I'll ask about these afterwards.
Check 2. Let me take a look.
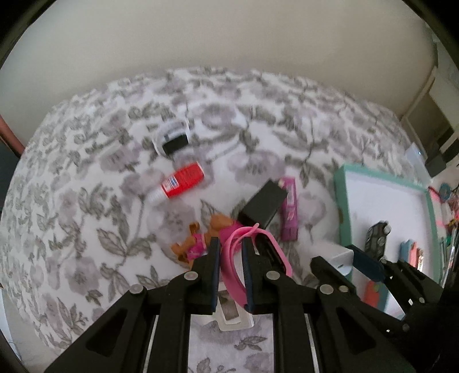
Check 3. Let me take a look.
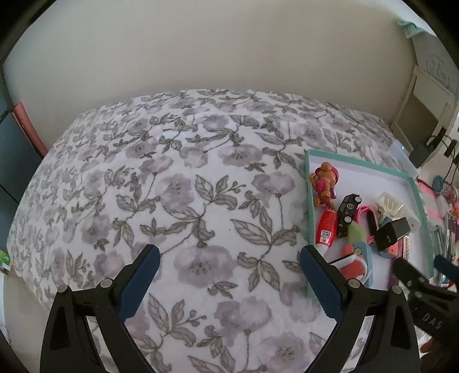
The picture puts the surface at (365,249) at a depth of 0.17 metres.
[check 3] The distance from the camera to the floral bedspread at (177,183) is 0.28 metres.
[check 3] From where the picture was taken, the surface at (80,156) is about 0.36 metres away.
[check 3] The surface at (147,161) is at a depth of 0.32 metres.
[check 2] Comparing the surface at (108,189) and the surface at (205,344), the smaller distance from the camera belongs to the surface at (205,344).
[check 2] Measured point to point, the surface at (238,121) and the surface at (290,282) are 0.25 metres apart.
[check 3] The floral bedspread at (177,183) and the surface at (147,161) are 0.10 metres apart.
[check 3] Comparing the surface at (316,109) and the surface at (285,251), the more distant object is the surface at (316,109).
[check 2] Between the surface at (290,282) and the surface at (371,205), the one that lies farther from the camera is the surface at (371,205).
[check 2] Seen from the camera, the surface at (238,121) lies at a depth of 0.26 metres.
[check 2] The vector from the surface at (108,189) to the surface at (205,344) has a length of 0.24 metres.
